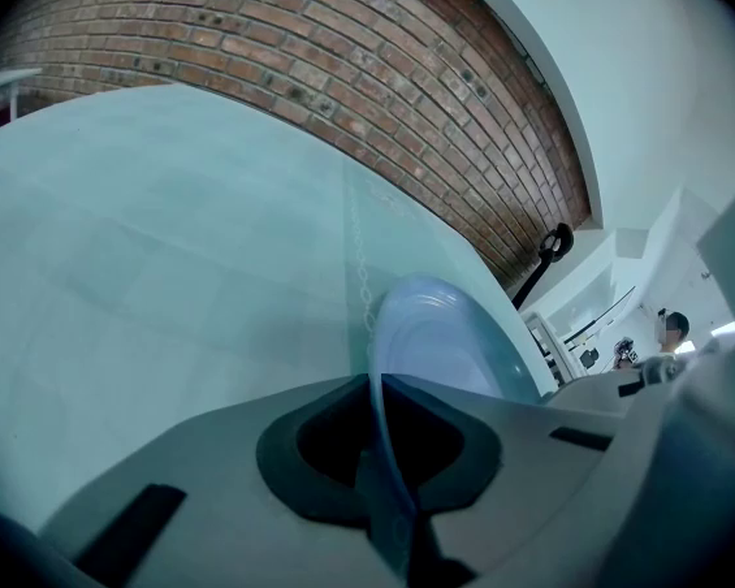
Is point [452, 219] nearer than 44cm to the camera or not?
no
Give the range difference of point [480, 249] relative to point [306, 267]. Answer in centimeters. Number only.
72.0
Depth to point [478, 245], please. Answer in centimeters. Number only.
85.7
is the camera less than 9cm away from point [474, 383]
no
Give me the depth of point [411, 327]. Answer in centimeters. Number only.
16.4
